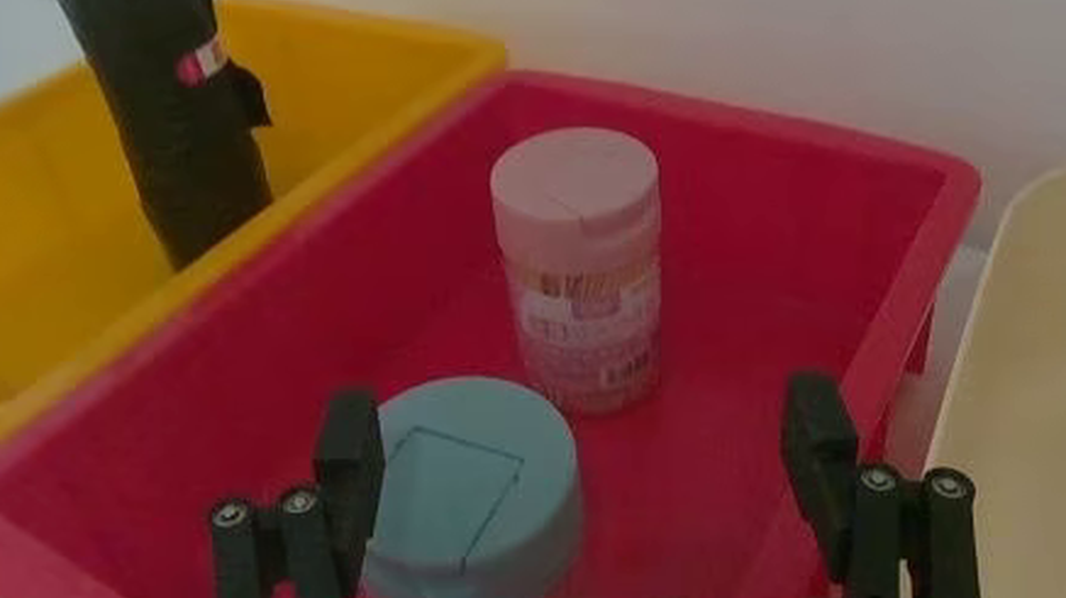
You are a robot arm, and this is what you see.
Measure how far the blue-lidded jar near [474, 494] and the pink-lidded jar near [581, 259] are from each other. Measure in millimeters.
Just about 95 millimeters.
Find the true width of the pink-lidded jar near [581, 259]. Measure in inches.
It's about 1.8 inches across.
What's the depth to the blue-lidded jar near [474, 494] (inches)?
Maybe 7.2 inches.
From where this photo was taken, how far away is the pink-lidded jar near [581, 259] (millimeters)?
The camera is 267 millimeters from the pink-lidded jar near [581, 259].
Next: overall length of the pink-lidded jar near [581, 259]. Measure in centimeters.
Best guess, 8.9 centimeters.
